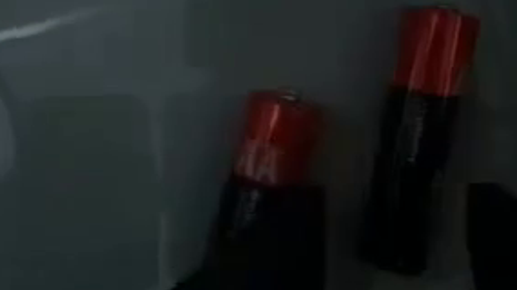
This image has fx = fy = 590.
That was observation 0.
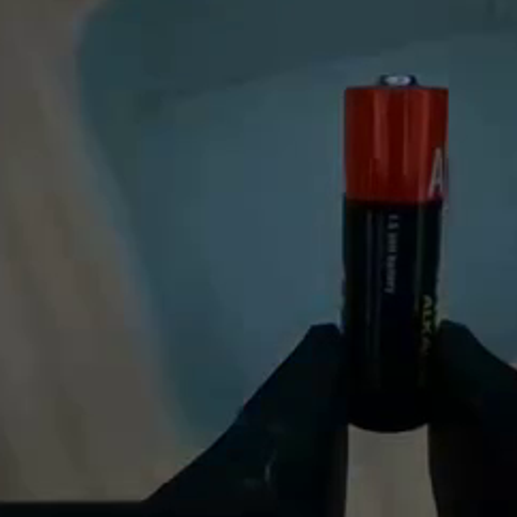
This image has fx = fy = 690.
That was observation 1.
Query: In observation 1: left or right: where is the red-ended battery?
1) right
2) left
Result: 1
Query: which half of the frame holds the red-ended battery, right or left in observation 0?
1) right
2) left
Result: 1
